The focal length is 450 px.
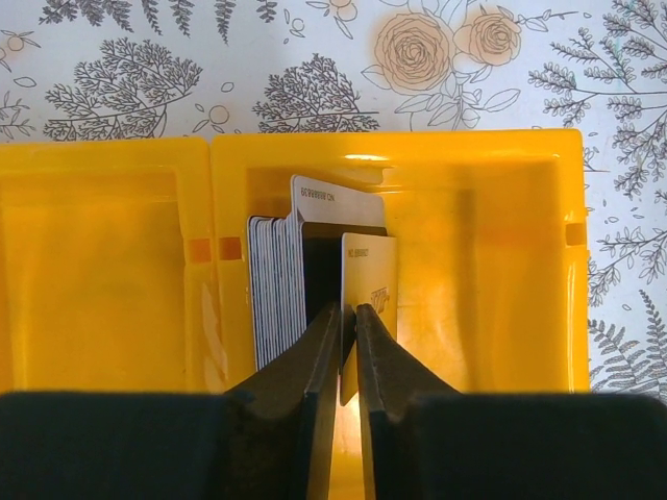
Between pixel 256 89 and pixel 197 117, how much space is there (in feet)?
0.103

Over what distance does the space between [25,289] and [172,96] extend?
0.112 m

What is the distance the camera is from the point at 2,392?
0.210m

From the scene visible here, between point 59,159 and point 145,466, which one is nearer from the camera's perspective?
point 145,466

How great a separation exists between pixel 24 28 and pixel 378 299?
0.676ft

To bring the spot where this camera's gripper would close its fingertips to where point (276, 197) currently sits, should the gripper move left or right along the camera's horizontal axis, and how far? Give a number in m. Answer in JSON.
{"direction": "left", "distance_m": 0.025}

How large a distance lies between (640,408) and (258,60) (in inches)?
8.70

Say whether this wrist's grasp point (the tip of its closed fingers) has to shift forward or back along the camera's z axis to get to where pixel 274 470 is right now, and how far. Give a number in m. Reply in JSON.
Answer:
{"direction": "back", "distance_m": 0.097}

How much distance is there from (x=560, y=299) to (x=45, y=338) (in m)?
0.223

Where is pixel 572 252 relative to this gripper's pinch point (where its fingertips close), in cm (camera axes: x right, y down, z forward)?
(7.7, -1.9, 0.0)

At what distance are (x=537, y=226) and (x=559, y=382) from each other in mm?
58

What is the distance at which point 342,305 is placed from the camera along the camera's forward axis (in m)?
0.138

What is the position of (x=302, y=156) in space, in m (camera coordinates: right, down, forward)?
(-0.009, -0.029, 0.142)

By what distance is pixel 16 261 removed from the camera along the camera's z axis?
0.211 meters

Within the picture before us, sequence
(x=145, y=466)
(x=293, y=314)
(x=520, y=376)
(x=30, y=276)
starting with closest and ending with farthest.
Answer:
(x=145, y=466) → (x=293, y=314) → (x=520, y=376) → (x=30, y=276)

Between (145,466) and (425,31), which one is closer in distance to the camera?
(145,466)

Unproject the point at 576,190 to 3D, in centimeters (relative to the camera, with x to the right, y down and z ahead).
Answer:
(8.3, -2.0, 14.7)

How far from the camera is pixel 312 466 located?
0.075 metres

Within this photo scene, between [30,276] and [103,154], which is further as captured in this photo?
[30,276]

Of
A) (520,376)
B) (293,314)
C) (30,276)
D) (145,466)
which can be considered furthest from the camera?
(30,276)

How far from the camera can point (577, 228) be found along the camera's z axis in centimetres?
14.9

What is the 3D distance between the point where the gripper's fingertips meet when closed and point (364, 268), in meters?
0.018

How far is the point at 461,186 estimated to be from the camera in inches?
8.22

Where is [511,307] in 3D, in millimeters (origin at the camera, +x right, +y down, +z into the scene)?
(78, 25, 192)

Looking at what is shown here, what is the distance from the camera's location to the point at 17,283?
21.1cm

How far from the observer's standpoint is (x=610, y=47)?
22.3 centimetres

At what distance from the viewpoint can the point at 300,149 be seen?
143mm
